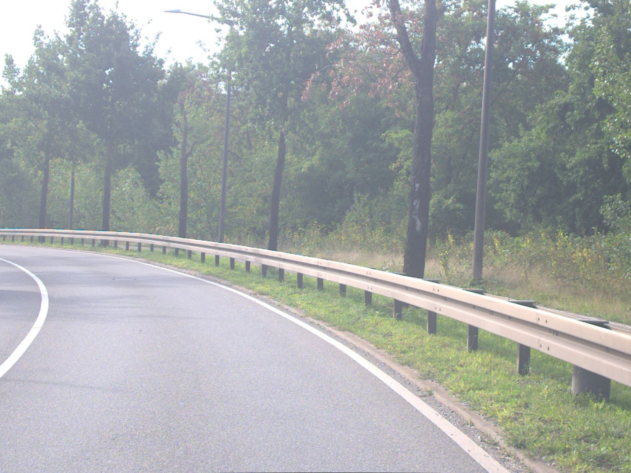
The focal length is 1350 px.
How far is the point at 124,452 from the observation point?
878 cm

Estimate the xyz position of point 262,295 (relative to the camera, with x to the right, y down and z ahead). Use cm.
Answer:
(-99, 111, 2537)

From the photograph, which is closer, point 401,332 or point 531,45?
point 401,332

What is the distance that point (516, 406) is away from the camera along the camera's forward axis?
10.2 m

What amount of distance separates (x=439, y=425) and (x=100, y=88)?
4379cm

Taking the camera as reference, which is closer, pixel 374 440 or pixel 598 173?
pixel 374 440

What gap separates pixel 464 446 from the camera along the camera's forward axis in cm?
903

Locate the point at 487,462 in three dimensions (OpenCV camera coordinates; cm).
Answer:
(107, 140, 843)

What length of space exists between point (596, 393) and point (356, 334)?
740 centimetres

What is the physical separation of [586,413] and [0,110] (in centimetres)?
6902

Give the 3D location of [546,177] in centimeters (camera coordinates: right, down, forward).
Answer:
(770, -194, 4516)

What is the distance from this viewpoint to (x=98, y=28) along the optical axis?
176ft

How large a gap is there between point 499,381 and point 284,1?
21.0 m

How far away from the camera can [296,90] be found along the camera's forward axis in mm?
30573

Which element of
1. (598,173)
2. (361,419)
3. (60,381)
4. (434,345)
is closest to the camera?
(361,419)

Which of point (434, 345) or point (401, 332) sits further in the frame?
point (401, 332)

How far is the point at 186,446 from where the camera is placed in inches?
357

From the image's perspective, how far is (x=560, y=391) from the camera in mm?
10786

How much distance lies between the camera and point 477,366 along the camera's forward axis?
12711mm

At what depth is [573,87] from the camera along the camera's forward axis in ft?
180

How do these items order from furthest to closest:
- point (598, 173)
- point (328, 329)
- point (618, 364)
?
point (598, 173) → point (328, 329) → point (618, 364)

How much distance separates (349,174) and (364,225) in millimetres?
7152

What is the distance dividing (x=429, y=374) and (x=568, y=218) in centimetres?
3303
